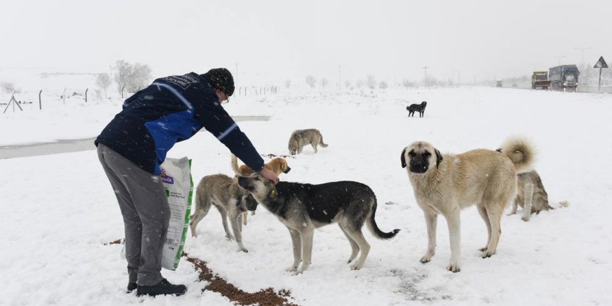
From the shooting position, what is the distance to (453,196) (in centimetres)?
488

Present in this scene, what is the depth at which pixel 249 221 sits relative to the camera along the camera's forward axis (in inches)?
285

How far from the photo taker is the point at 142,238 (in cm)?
394

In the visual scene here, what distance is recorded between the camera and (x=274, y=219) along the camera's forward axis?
7.27 metres

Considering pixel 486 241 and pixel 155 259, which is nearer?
pixel 155 259

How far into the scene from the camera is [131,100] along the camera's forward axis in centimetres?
400

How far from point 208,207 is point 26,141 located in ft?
64.1

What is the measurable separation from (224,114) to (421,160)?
8.49 ft

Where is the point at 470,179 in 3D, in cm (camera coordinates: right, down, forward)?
(228, 36, 503)

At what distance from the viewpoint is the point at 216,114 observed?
12.7 ft

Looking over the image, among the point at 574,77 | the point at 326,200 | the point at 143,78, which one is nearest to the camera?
the point at 326,200

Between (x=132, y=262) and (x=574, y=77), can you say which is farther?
(x=574, y=77)

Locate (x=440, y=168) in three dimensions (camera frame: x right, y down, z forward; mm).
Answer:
(1838, 212, 4949)

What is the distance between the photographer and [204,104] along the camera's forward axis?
3.82 metres

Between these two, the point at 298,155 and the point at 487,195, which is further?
the point at 298,155

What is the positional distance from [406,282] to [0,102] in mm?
43908

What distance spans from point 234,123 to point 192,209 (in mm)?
4181

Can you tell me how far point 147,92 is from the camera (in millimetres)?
3824

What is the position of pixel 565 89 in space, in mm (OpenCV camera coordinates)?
(33422, -8163, 46688)

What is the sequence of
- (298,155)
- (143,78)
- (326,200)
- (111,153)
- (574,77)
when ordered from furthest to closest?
(143,78) > (574,77) > (298,155) > (326,200) > (111,153)

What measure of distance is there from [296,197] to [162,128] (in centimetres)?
211

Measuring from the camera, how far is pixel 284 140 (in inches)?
691

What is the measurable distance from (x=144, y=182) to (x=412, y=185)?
11.4 feet
